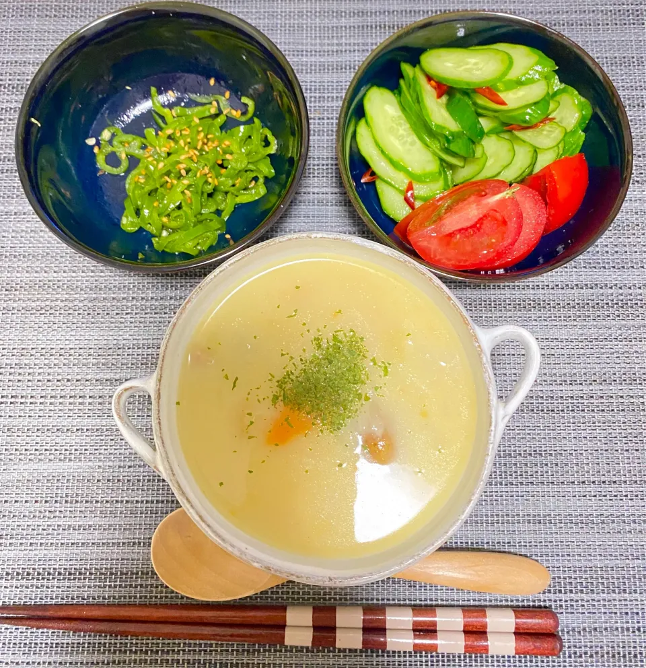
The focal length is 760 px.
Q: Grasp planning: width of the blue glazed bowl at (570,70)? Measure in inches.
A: 5
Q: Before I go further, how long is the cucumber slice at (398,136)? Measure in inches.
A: 2
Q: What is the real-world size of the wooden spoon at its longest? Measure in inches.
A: 7
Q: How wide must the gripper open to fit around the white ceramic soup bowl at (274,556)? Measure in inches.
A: 5
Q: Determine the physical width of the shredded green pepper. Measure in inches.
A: 3
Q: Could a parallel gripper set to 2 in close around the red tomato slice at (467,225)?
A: yes
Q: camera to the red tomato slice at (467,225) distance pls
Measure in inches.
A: 12
